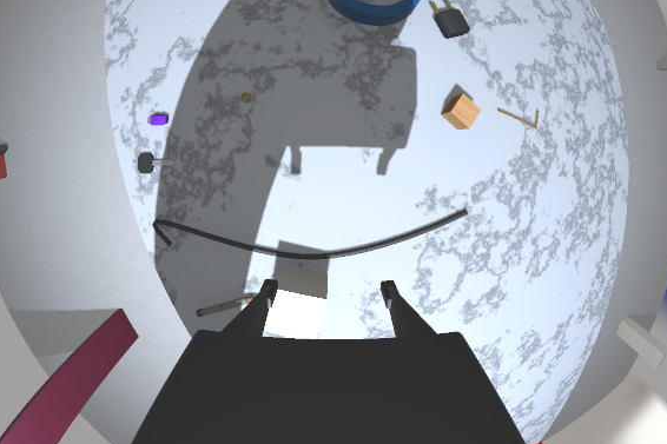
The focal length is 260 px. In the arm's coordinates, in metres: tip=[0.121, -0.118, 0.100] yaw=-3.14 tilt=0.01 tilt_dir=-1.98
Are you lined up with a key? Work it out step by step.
Key: at (150, 163)
Spot straight below the gripper: (329, 232)
Offset right in the image ≈ -0.206 m
Offset up in the image ≈ 0.079 m
Image right, in the arm's axes = (cos(yaw), sin(yaw)) = (cos(-3.14), sin(-3.14)) = (-1.000, -0.002)
Image up, in the arm's axes = (-sin(yaw), cos(yaw)) = (0.002, -1.000)
Move = offset right * image right + offset up * image up = -0.206 * (-1.000, -0.002) + 0.079 * (0.002, -1.000) = (0.206, -0.079) m
Goal = tip + move = (0.121, -0.118) + (0.206, -0.079) = (0.327, -0.197) m
Distance to move = sqrt(0.206^2 + (-0.079)^2) = 0.221 m
Lined up (within 0.02 m)? 0.221 >= 0.02, so no
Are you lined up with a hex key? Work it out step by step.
Hex key: at (520, 119)
Spot straight below the gripper: (329, 232)
Offset right in the image ≈ 0.220 m
Offset up in the image ≈ 0.139 m
Image right, in the arm's axes = (cos(yaw), sin(yaw)) = (cos(-3.14), sin(-3.14)) = (-1.000, -0.002)
Image up, in the arm's axes = (-sin(yaw), cos(yaw)) = (0.002, -1.000)
Move = offset right * image right + offset up * image up = 0.220 * (-1.000, -0.002) + 0.139 * (0.002, -1.000) = (-0.220, -0.139) m
Goal = tip + move = (0.121, -0.118) + (-0.220, -0.139) = (-0.099, -0.257) m
Distance to move = sqrt((-0.220)^2 + (-0.139)^2) = 0.260 m
Lined up (within 0.02 m)? 0.260 >= 0.02, so no
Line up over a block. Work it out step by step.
Block: at (297, 303)
Spot straight below the gripper: (329, 232)
Offset right in the image ≈ -0.029 m
Offset up in the image ≈ -0.053 m
Image right, in the arm's axes = (cos(yaw), sin(yaw)) = (cos(-3.14), sin(-3.14)) = (-1.000, -0.002)
Image up, in the arm's axes = (-sin(yaw), cos(yaw)) = (0.002, -1.000)
Move = offset right * image right + offset up * image up = -0.029 * (-1.000, -0.002) + (-0.053) * (0.002, -1.000) = (0.029, 0.053) m
Goal = tip + move = (0.121, -0.118) + (0.029, 0.053) = (0.150, -0.065) m
Distance to move = sqrt(0.029^2 + 0.053^2) = 0.060 m
Lined up before moving (within 0.02 m)? 0.060 >= 0.02, so no
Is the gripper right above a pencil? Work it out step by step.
Pencil: at (224, 306)
Spot straight below the gripper: (329, 232)
Offset right in the image ≈ -0.126 m
Offset up in the image ≈ -0.094 m
Image right, in the arm's axes = (cos(yaw), sin(yaw)) = (cos(-3.14), sin(-3.14)) = (-1.000, -0.002)
Image up, in the arm's axes = (-sin(yaw), cos(yaw)) = (0.002, -1.000)
Move = offset right * image right + offset up * image up = -0.126 * (-1.000, -0.002) + (-0.094) * (0.002, -1.000) = (0.126, 0.094) m
Goal = tip + move = (0.121, -0.118) + (0.126, 0.094) = (0.247, -0.024) m
Distance to move = sqrt(0.126^2 + 0.094^2) = 0.157 m
Lined up (within 0.02 m)? 0.157 >= 0.02, so no
